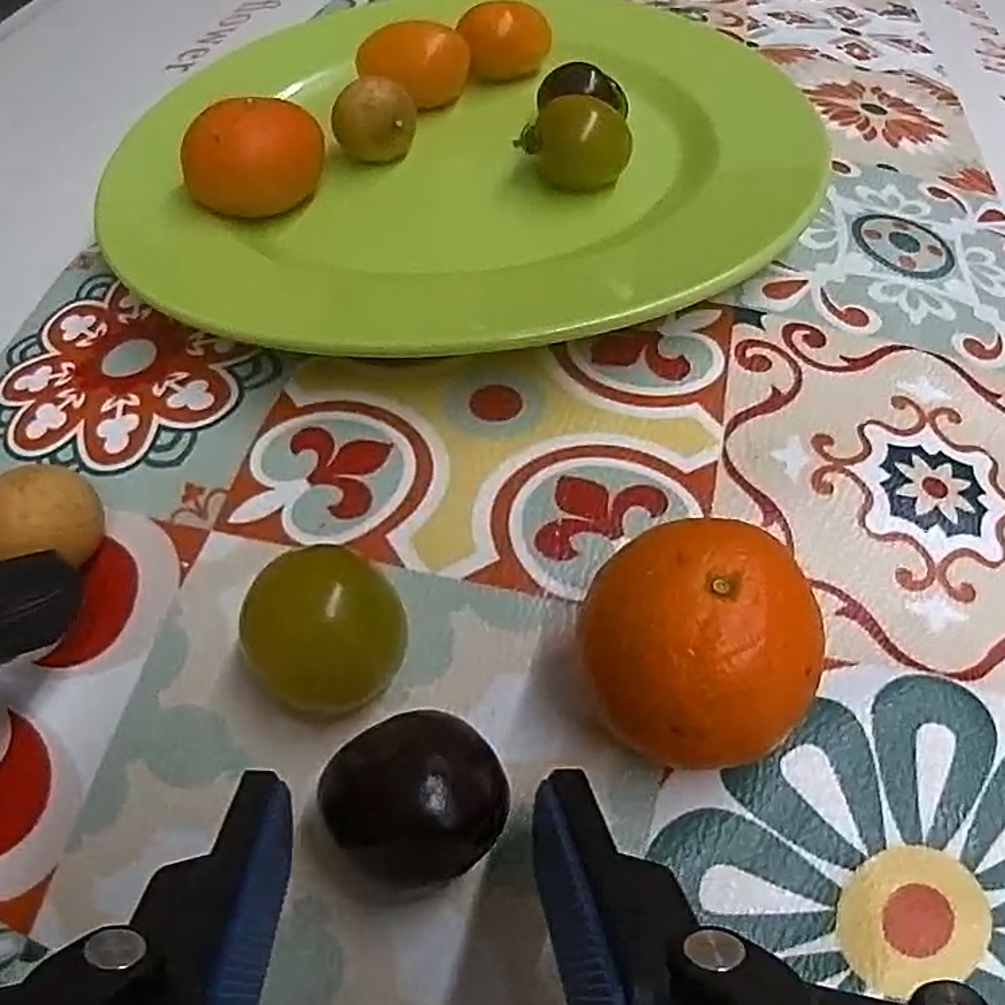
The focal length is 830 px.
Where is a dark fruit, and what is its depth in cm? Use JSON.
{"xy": [417, 798], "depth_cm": 11.6}
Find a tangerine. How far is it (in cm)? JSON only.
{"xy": [702, 635], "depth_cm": 11.2}
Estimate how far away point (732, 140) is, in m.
0.206
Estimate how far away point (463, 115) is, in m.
0.242
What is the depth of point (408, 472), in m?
0.173
